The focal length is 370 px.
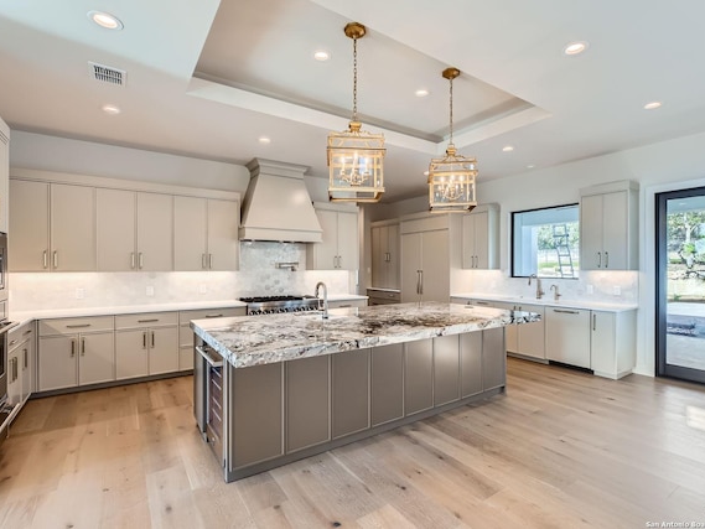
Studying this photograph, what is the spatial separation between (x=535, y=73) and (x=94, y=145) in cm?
485

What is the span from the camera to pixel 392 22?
229 centimetres

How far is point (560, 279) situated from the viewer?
555 cm

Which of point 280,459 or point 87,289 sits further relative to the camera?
point 87,289

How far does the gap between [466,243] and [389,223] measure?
1986 mm

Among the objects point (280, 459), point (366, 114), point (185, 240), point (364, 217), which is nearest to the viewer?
point (280, 459)

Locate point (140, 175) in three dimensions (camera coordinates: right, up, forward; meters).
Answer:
(-2.69, 1.14, 4.86)

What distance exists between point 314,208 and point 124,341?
3.04 m

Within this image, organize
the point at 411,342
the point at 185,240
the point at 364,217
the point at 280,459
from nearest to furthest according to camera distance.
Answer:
the point at 280,459
the point at 411,342
the point at 185,240
the point at 364,217

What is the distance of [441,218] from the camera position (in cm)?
659

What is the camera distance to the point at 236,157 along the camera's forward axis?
5.15 meters

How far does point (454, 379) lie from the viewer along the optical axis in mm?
3571

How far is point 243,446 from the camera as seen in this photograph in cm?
248

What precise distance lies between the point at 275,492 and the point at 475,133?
4.11 m

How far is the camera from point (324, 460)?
2.73 metres

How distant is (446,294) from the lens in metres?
6.47

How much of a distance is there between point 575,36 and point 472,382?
2998mm

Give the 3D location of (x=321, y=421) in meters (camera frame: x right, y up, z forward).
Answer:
(-0.23, -1.17, 2.79)

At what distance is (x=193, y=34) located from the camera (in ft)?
7.96

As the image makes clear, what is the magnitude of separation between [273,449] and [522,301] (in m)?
4.24

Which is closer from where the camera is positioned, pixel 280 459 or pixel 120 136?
pixel 280 459

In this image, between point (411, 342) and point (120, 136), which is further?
point (120, 136)

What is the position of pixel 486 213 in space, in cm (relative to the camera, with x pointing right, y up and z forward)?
(226, 86, 624)
